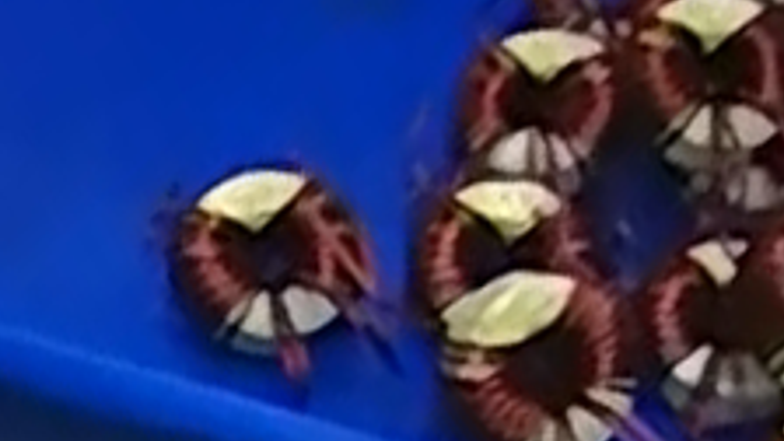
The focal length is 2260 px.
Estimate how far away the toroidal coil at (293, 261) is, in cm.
47.9
